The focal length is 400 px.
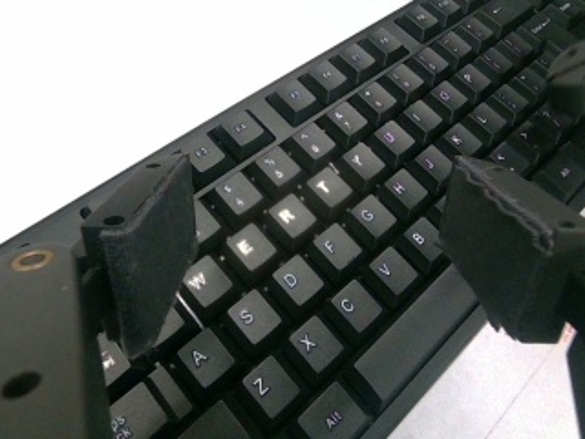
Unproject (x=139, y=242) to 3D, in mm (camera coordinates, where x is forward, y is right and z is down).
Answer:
(79, -30, 5)

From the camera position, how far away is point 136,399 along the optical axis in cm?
11.4

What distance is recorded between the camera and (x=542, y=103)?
18.8 cm

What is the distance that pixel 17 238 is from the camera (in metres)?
0.13

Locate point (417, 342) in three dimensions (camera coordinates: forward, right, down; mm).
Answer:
(131, 42, 41)

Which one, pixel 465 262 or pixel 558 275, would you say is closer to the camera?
pixel 558 275

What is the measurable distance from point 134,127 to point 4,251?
0.246 ft

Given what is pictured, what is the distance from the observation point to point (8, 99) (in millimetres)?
176

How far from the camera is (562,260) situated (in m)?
0.07

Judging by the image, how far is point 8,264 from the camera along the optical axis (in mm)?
72

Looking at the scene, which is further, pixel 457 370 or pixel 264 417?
pixel 457 370

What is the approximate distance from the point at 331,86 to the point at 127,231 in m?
0.12

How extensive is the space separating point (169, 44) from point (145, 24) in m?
0.02

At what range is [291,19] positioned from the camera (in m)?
0.22

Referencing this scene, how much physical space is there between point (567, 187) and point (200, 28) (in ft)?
0.63

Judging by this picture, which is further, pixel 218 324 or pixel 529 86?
pixel 529 86

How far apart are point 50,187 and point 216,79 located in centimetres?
9.0

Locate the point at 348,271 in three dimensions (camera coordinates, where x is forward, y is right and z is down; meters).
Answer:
(0.140, 0.020, 0.018)

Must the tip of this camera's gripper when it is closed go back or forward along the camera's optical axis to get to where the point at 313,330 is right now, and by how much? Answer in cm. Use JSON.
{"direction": "forward", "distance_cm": 2.0}

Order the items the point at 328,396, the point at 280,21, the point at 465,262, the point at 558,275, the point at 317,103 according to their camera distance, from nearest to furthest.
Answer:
the point at 558,275
the point at 465,262
the point at 328,396
the point at 317,103
the point at 280,21

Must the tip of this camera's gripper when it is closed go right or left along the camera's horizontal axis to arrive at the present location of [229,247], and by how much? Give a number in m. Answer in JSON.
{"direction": "left", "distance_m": 0.026}

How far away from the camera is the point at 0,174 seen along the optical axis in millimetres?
160

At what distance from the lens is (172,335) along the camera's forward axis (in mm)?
122

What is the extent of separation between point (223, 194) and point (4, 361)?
0.09 metres

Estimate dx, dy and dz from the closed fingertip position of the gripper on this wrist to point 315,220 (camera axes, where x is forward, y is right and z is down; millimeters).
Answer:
(36, 3, 5)

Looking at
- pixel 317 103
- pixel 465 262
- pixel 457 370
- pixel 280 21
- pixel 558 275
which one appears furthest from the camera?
pixel 280 21

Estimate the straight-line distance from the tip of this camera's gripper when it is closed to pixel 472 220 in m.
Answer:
0.04
